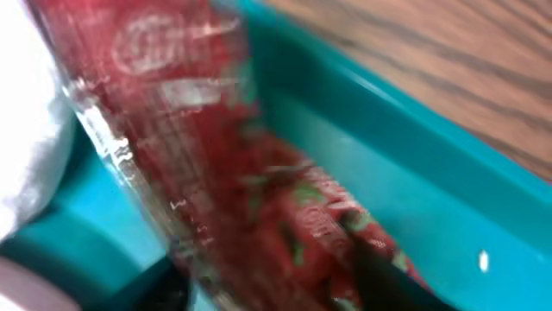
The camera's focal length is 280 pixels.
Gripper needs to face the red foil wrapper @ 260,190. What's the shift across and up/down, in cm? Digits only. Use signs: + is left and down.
+0.4, -2.8
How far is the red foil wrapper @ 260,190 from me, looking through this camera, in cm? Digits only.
8.1
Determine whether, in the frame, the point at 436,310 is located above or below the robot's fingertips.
below
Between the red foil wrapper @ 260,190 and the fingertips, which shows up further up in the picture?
the red foil wrapper @ 260,190
